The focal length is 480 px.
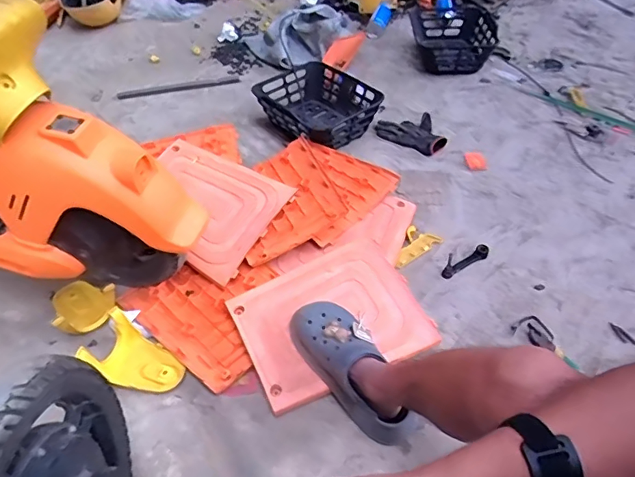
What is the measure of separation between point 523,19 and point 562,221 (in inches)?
59.76

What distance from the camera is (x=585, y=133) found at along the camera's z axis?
1.438 metres

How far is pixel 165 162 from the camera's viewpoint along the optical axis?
110.8 cm

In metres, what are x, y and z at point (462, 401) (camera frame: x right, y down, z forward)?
(0.149, 0.167, 0.485)

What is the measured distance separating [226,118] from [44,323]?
781 mm

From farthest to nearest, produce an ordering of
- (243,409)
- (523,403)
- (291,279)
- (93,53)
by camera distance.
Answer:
(93,53), (291,279), (243,409), (523,403)

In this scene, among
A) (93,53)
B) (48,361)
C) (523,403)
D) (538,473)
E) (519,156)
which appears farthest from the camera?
(93,53)

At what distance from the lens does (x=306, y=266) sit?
978 mm

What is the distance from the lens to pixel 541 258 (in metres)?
1.052

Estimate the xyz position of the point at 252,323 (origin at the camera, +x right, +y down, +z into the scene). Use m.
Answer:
(-0.120, 0.158, 0.896)

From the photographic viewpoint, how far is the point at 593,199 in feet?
3.907

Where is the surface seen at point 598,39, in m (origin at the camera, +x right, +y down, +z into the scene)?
(1.248, -0.883, 2.071)

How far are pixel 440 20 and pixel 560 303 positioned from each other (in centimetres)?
142.7

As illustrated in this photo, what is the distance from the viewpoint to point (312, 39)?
5.553 feet

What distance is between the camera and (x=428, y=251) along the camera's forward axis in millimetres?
1074

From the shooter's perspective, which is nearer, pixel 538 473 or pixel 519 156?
pixel 538 473

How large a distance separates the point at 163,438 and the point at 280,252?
40.6cm

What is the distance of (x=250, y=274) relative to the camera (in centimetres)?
99.8

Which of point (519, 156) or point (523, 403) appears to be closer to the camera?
point (523, 403)

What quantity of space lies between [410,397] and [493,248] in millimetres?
557

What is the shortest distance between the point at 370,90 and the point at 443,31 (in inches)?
30.79

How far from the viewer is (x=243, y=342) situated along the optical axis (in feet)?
2.893

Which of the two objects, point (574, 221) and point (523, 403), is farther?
point (574, 221)
